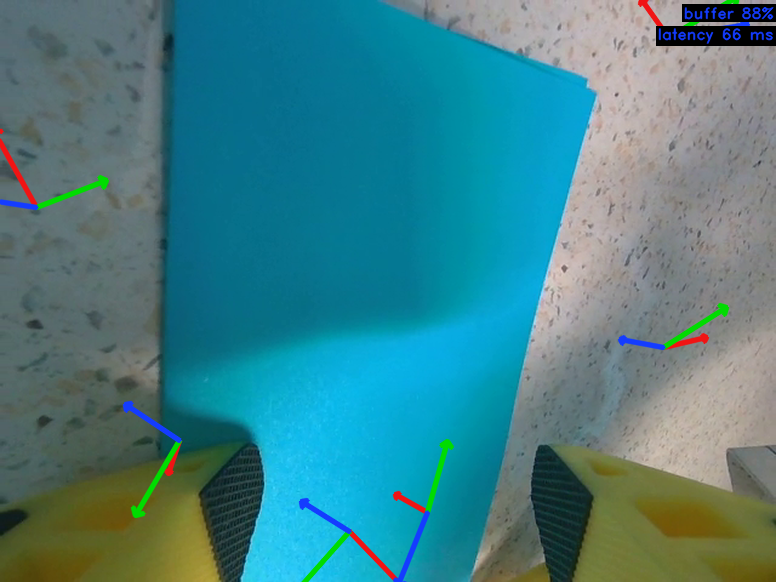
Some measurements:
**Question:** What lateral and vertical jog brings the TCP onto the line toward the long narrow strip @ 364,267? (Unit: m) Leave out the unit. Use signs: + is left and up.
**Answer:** (0.006, 0.035)

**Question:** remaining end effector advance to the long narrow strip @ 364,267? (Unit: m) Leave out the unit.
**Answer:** 0.017

